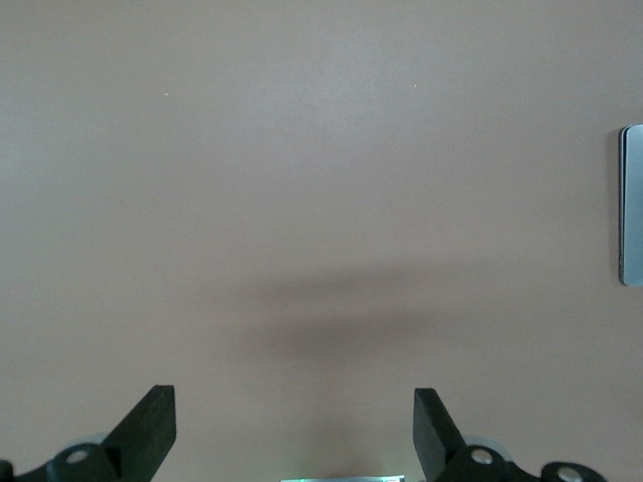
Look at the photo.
i need the depth for the spot at pixel column 434, row 154
Tell me briefly.
The depth is 533 mm.
What's the spatial distance between the spot at pixel column 428, row 178 and the spot at pixel column 83, row 256? Tell me briefly.
Straight line: 506 mm.
Work out how much farther the spot at pixel column 83, row 256 lies from the camera than the spot at pixel column 360, row 35 does. Tell me briefly.
The spot at pixel column 83, row 256 is 79 mm farther back.
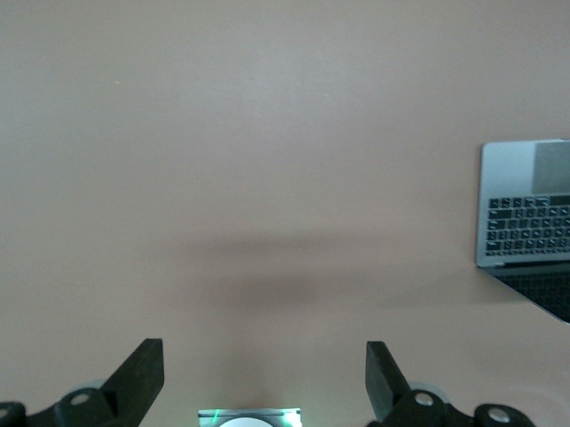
i need the depth for the spot at pixel column 228, row 173
Tell me briefly.
The depth is 568 mm.
What's the spatial distance between the spot at pixel column 234, row 310 and the spot at pixel column 304, row 71? Tell me briefly.
Straight line: 418 mm.
Work out how much farther the spot at pixel column 60, row 366 lies from the camera than the spot at pixel column 553, row 100 does. Tell me briefly.
The spot at pixel column 60, row 366 is 93 mm farther back.
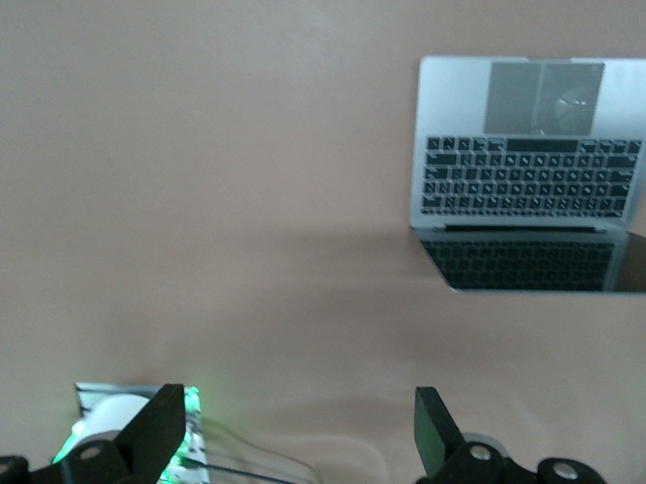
i need the depth for the spot at pixel column 214, row 224
Tell me briefly.
The depth is 536 mm.
What's the spatial distance between the spot at pixel column 325, row 267 and the spot at pixel column 417, row 40? Tell me briefly.
Straight line: 310 mm.
Work out how much farther the spot at pixel column 112, row 435 lies from the camera than the spot at pixel column 417, row 40 does. Tell me briefly.
The spot at pixel column 112, row 435 is 96 mm farther back.
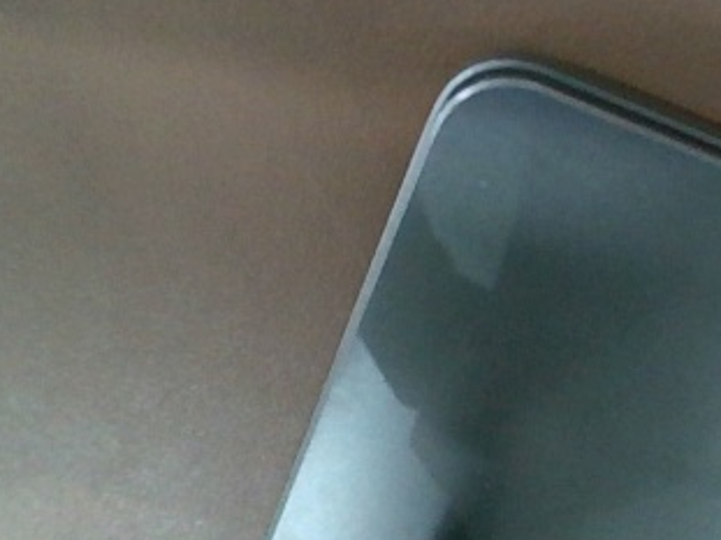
i need the depth for the spot at pixel column 650, row 54
Tell me briefly.
The depth is 112 mm.
What's the spatial distance between the spot at pixel column 75, row 42 and the spot at pixel column 650, row 54? Tell me briefly.
Straight line: 74 mm.
Work out how much farther the spot at pixel column 184, row 469 lies from the camera than the spot at pixel column 360, row 300 does. Tell me briefly.
The spot at pixel column 184, row 469 is 30 mm farther back.
